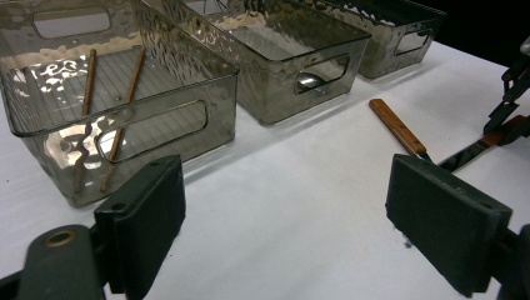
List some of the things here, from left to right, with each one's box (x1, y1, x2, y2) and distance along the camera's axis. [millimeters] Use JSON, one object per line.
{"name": "transparent gray plastic bin", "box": [0, 0, 238, 206], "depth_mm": 311}
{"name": "brown wooden chopstick", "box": [74, 49, 96, 192], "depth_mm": 298}
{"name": "brown wooden chopstick", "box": [100, 48, 145, 192], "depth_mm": 262}
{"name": "transparent gray plastic bin", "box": [161, 0, 370, 125], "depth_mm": 260}
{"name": "transparent gray plastic bin", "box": [299, 0, 446, 79], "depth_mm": 352}
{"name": "wooden handled utensil", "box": [369, 99, 432, 161], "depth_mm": 282}

